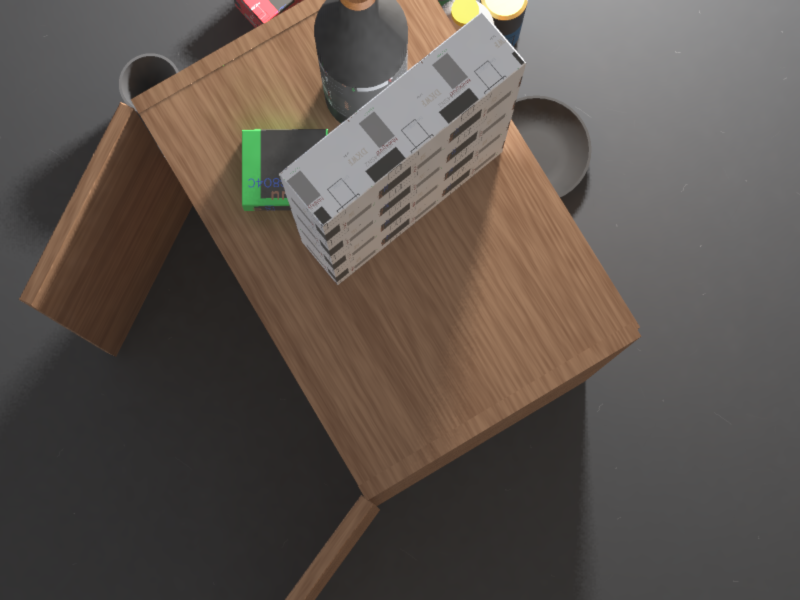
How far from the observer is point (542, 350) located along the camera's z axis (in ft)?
4.853

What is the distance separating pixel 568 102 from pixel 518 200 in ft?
1.646

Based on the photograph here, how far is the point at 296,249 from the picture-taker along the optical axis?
4.894 feet

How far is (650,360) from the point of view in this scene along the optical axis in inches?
75.84

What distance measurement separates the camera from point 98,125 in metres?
1.965

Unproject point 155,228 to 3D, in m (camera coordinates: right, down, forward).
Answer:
(-0.270, -0.079, 1.817)

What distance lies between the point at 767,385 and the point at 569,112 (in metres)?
0.394

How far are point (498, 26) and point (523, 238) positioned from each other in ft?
1.503

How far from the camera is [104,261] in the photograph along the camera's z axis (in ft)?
5.463

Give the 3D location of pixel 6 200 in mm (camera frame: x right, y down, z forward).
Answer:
(-466, -118, 1953)

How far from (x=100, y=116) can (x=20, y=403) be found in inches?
13.90

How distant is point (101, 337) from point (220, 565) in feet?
0.995

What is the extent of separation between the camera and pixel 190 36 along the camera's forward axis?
6.497 ft

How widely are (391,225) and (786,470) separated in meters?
0.721

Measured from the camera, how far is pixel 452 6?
1.762 meters

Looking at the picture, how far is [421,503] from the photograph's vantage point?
6.245ft

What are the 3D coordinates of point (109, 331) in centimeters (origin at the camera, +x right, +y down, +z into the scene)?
(-32.3, 3.5, 183.1)

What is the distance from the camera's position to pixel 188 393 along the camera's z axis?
1.921 meters
